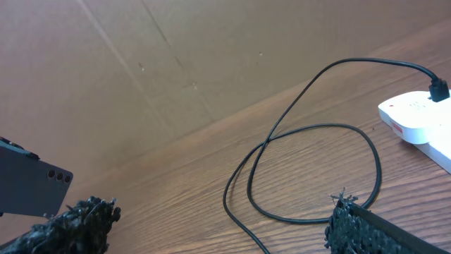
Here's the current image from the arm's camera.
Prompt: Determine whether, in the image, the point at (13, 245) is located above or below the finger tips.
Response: below

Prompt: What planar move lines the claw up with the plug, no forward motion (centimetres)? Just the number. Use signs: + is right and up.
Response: 22.4, 0.7

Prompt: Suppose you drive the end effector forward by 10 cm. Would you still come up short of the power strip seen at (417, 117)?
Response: yes

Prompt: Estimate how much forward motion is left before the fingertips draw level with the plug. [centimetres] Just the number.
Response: 16.0

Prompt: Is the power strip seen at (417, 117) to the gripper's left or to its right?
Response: right

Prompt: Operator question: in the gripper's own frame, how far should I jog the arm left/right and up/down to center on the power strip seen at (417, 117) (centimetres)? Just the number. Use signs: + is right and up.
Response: 21.3, -2.4

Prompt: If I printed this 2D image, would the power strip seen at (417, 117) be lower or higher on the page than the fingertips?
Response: higher

